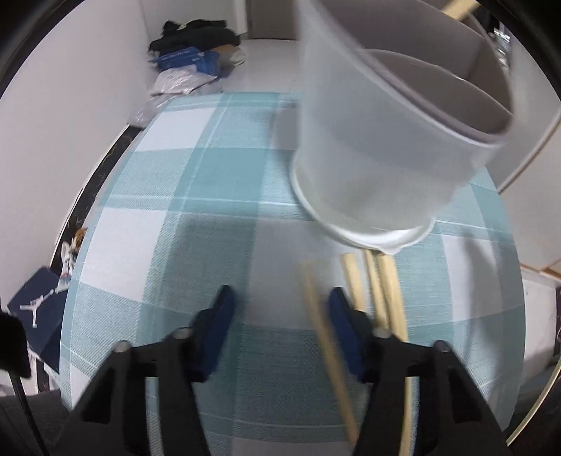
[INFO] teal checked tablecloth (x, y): x=196, y=218
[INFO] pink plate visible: No.
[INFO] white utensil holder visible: Yes.
